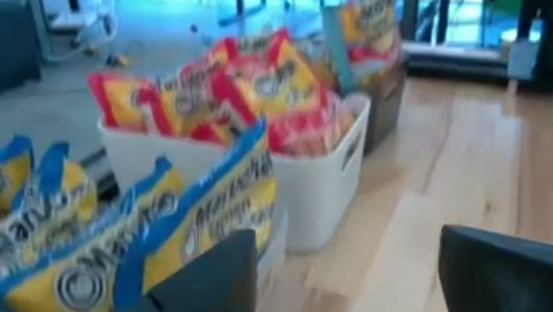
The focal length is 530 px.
(1) Length of the straight line joining the spot at pixel x=123, y=136 and the spot at pixel x=316, y=107? Report lengths in inches.
Solution: 5.8 in.
(2) What depth would a depth sensor at the camera report for the spot at pixel x=422, y=55? Report lengths in inches.
Solution: 31.6 in.
(3) Tell me which of the spot at pixel x=316, y=107 and the spot at pixel x=120, y=2 is more distant from the lens.
Solution: The spot at pixel x=120, y=2.
